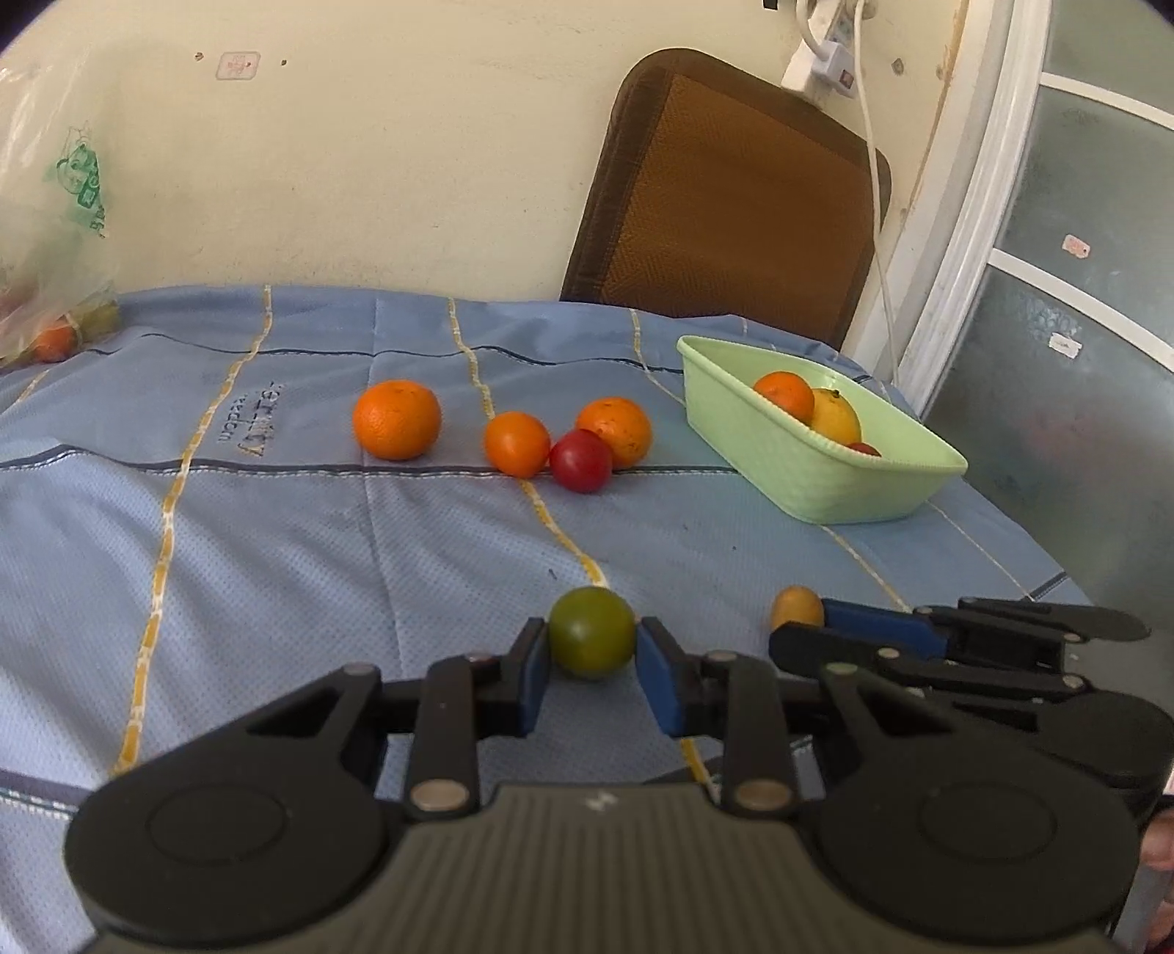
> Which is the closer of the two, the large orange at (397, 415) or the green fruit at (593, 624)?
The green fruit.
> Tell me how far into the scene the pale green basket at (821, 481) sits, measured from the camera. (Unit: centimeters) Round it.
Approximately 26 cm.
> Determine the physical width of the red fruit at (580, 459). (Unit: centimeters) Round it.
Approximately 3 cm.
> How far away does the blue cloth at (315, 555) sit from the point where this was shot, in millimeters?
Approximately 170 mm.
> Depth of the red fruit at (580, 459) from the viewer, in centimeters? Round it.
Approximately 24 cm.
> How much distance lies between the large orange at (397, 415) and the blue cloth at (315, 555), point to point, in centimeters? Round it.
Approximately 7 cm.
